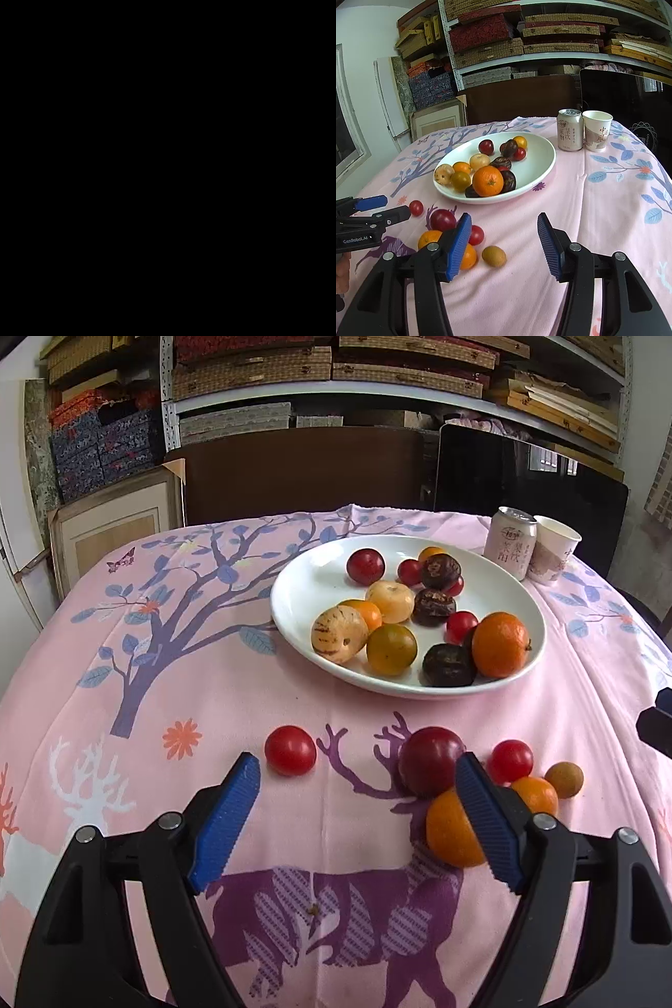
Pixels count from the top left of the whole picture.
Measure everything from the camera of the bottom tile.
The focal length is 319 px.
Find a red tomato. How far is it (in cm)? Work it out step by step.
Location: (290, 751)
Edge pixels: (264, 753), (317, 748)
Size in pixels = √((317 - 264)² + (753 - 748)²) = 53 px
Actual size ≈ 3.1 cm
Distance from the camera = focal length × actual size / size in pixels = 319 × 3.1 / 53 = 18.7 cm
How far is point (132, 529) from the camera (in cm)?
81.7
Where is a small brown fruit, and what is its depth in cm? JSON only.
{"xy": [564, 779], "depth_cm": 16.5}
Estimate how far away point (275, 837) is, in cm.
16.0
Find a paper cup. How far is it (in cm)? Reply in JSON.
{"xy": [554, 550], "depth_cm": 33.2}
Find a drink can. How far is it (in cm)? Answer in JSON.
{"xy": [510, 541], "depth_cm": 33.4}
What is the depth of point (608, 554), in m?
1.04
